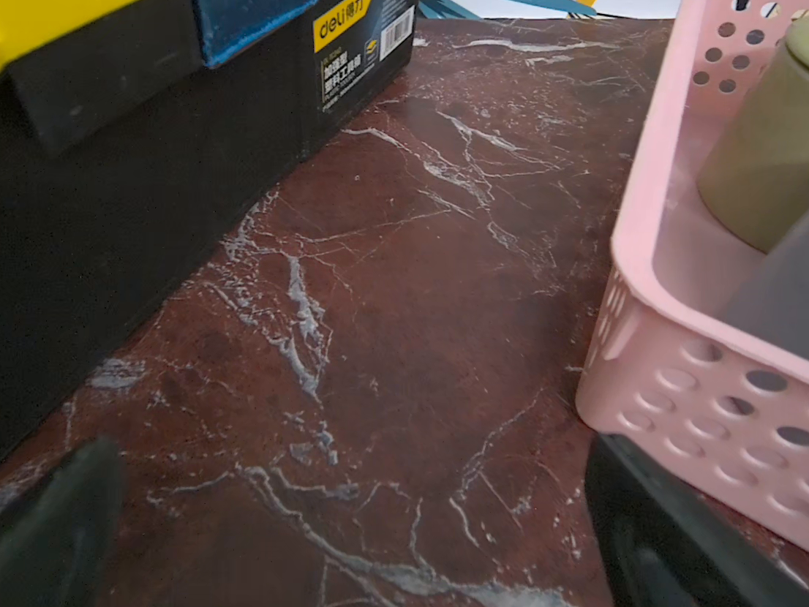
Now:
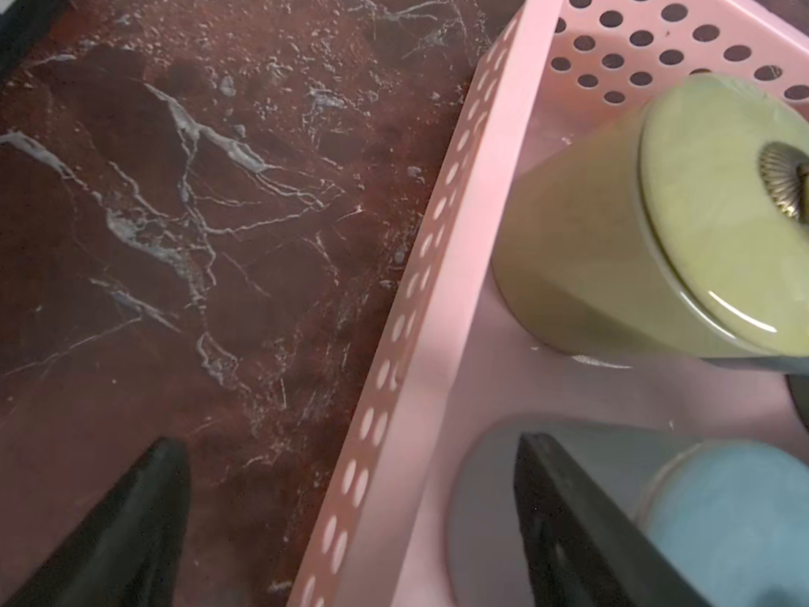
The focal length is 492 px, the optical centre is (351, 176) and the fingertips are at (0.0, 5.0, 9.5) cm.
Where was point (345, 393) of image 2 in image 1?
[600, 265]
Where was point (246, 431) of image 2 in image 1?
[529, 275]
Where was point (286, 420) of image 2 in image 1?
[558, 274]
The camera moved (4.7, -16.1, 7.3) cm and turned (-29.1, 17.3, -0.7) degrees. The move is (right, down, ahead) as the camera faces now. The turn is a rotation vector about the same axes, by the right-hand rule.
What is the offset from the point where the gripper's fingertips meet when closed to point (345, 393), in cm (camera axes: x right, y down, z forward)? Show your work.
Match in image 1: (600, 265)
Lens distortion: small
With the camera's turn undone = (600, 265) rotated by (29.1, -17.3, 0.7) degrees = (437, 12)
Disparity in y = 12 - 393 = -381 px
Pixels from centre = 12 - 176 = -164 px
Depth = (focal length * move down - pixels from centre * move ahead) / disparity = (492 * (-16.1) - (-164) * 7.3) / (-381) = (-7921.2 - (-1197.2)) / (-381) = -6724 / (-381) = 17.6 cm
Right of the camera: about -0.2 cm
Down from the camera: about 7.3 cm
Offset = (right, down, depth) - fingertips = (-0.2, 7.3, 17.6) - (0.0, 5.0, 9.5) = (-0.2, 2.3, 8.1) cm
Between the fingers? no
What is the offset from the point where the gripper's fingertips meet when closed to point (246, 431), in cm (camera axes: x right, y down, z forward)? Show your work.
Match in image 1: (529, 275)
Lens distortion: small
With the camera's turn undone = (529, 275) rotated by (29.1, -17.3, 0.7) degrees = (373, 20)
Disparity in y = 20 - 431 = -411 px
Pixels from centre = 20 - 176 = -156 px
Depth = (focal length * move down - pixels from centre * move ahead) / disparity = (492 * (-16.1) - (-156) * 7.3) / (-411) = (-7921.2 - (-1138.8)) / (-411) = -6782.4 / (-411) = 16.5 cm
Right of the camera: about -3.5 cm
Down from the camera: about 8.0 cm
Offset = (right, down, depth) - fingertips = (-3.5, 8.0, 16.5) - (0.0, 5.0, 9.5) = (-3.5, 3.0, 7.0) cm
Between the fingers? no
